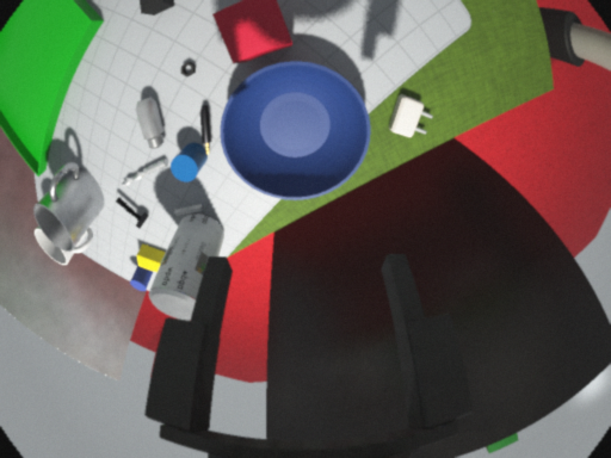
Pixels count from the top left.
camera to the plug at pixel (205, 127) distance pls

0.189 meters.

Along the viewing direction, how far away is the block at pixel (252, 29)?

0.109 meters.

Based on this photo, what's the distance between the spot at pixel (196, 56) and the bowl at pixel (295, 130)?

0.124 meters.

